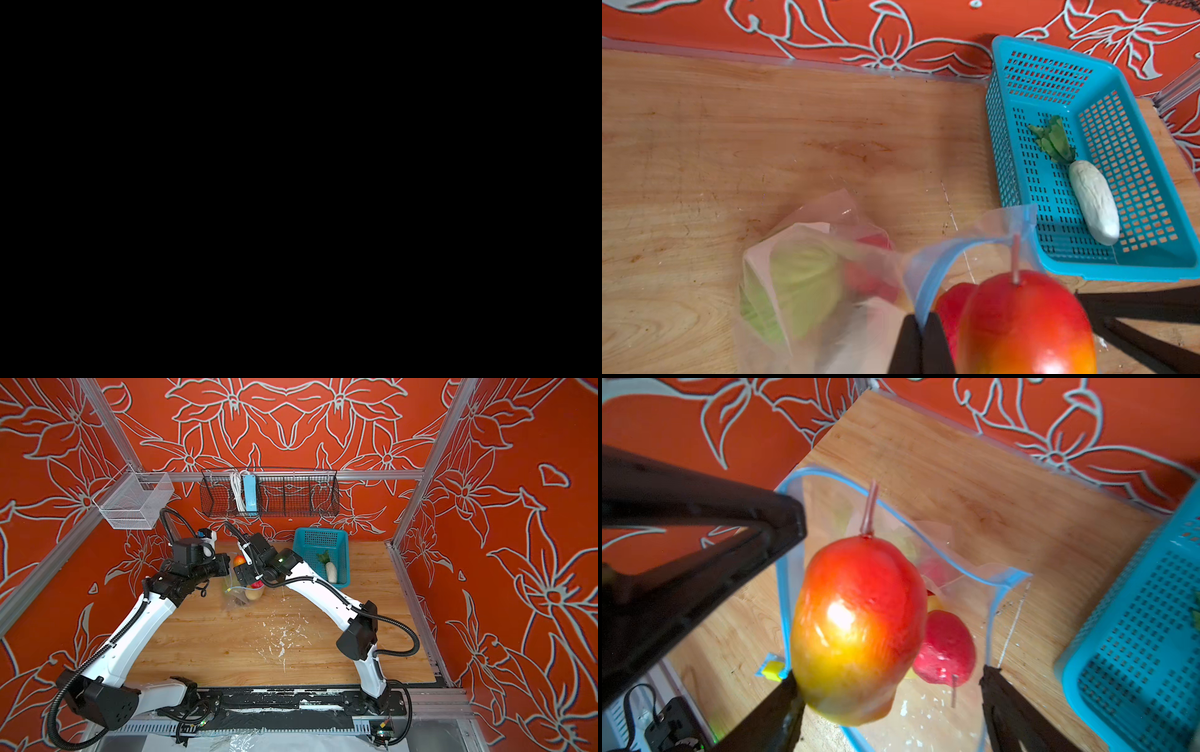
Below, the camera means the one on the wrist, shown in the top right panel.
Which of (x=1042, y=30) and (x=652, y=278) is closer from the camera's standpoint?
(x=652, y=278)

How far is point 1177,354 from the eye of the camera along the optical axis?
0.143m

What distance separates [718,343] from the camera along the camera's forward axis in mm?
344

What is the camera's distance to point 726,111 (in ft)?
1.444

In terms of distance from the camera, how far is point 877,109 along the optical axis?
0.501 metres

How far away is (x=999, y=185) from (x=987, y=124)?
0.120m

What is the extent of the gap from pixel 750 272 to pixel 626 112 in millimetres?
261

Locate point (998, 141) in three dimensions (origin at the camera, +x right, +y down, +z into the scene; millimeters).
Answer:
(154, -69, 480)

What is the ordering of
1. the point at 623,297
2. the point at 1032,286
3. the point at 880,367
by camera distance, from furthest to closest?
the point at 623,297, the point at 880,367, the point at 1032,286

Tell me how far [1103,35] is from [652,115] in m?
0.734

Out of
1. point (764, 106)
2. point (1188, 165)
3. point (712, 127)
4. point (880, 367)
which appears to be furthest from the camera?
point (1188, 165)

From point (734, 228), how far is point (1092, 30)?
647mm

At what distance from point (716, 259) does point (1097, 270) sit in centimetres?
42.9

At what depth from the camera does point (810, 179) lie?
0.431 metres

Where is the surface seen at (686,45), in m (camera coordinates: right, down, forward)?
(-0.326, -0.203, 0.477)

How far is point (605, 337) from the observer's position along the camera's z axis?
1.074 feet

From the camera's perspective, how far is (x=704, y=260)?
0.368m

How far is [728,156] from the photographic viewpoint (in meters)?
0.417

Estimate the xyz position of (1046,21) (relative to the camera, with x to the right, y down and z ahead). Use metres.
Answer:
(0.254, -0.270, 0.501)

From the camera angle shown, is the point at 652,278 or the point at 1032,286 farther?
the point at 652,278

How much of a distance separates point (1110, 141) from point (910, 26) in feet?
1.289

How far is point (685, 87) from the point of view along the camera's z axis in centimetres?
43.9
